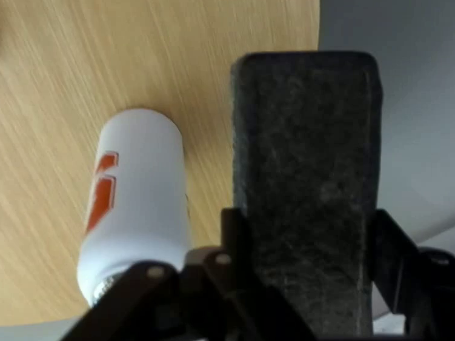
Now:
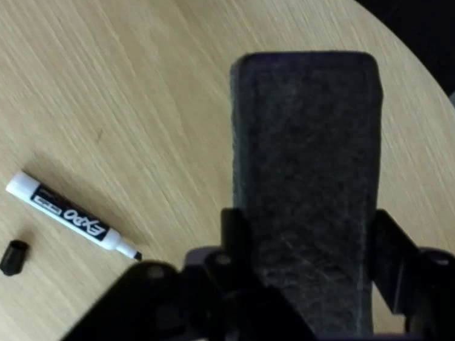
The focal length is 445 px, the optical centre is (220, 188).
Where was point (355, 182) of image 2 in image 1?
moved
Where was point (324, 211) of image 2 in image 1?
moved
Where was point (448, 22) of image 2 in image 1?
out of view
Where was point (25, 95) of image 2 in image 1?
out of view
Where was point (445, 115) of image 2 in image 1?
out of view
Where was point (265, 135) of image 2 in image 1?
moved
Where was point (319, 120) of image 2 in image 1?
moved
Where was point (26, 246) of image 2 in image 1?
out of view
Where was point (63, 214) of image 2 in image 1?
out of view
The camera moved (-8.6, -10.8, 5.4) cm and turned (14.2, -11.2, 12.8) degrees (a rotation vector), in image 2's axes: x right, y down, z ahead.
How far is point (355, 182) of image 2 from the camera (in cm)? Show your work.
In image 1: it moved, so can't triangulate
Depth ≈ 15.4 cm
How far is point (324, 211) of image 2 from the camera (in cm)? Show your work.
In image 1: it moved, so can't triangulate
Depth ≈ 15.6 cm
